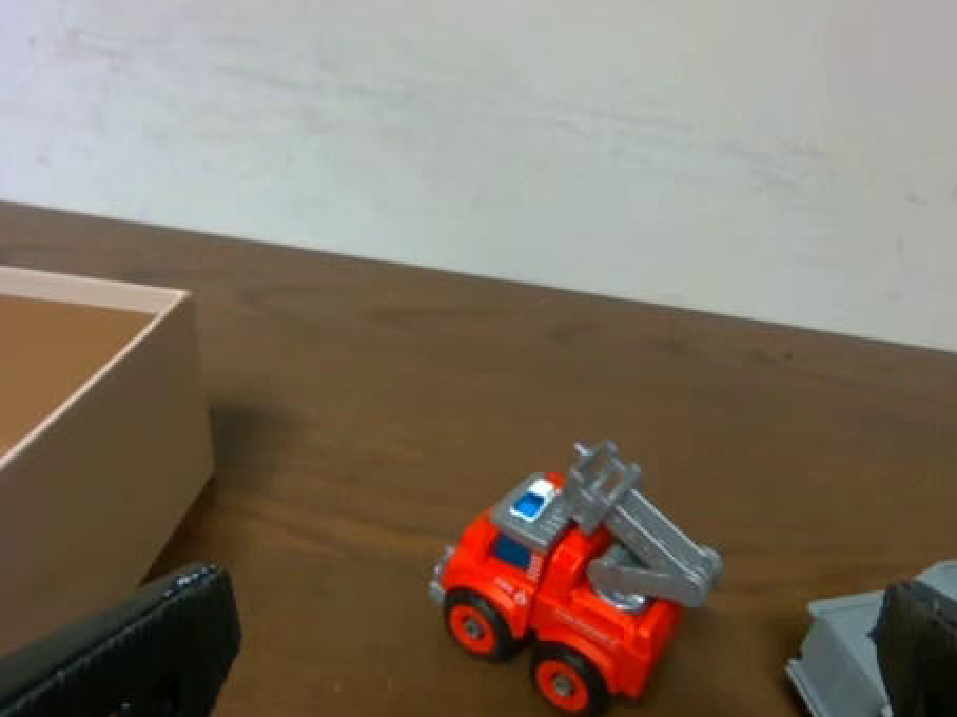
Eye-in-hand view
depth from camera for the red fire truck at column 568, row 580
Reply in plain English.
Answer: Close to 253mm.
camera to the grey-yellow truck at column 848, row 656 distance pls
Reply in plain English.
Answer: Maybe 236mm.
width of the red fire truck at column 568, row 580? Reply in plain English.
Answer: I'd estimate 81mm.
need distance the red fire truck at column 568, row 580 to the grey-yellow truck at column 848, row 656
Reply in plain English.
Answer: Straight line: 101mm.
